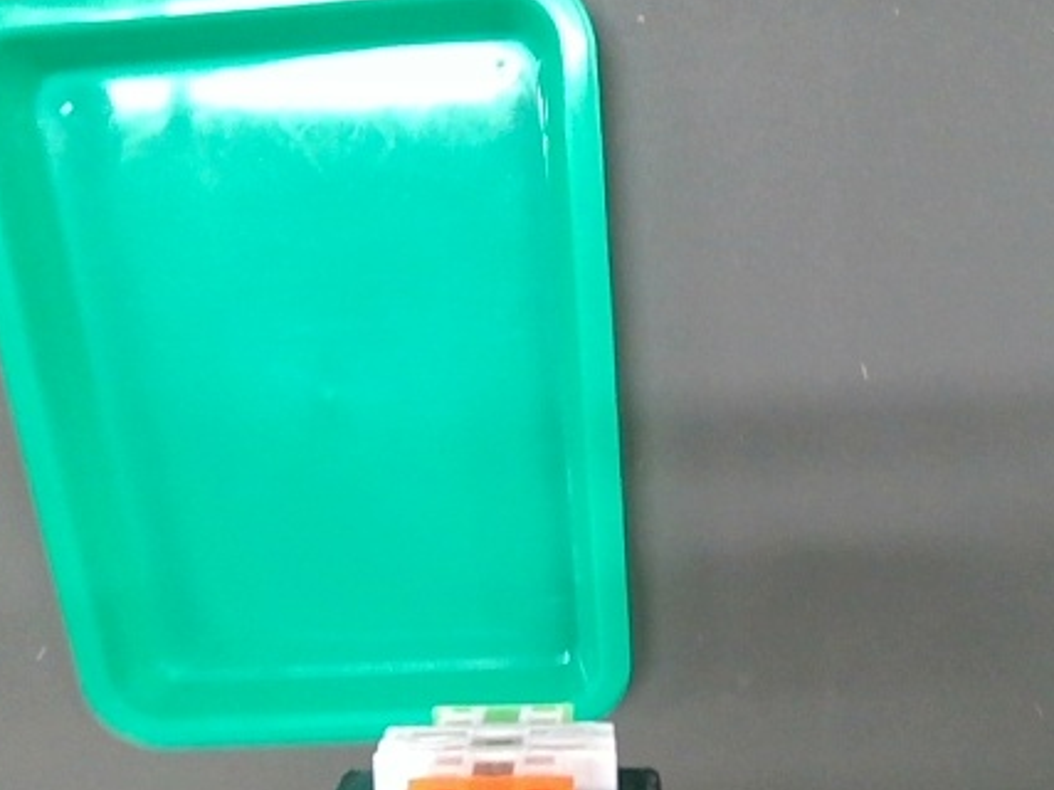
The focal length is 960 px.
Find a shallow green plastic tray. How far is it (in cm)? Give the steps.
Pixel: (285, 216)
Opposite edges: (6, 382), (612, 332)
Size in pixels = √((612 - 6)² + (382 - 332)²) = 608 px
True size ≈ 26.4 cm
Depth = focal length · true size / size in pixels = 960 · 26.4 / 608 = 41.7 cm
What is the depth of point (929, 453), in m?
0.437
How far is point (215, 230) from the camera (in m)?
0.418
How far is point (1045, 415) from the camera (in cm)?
43.0
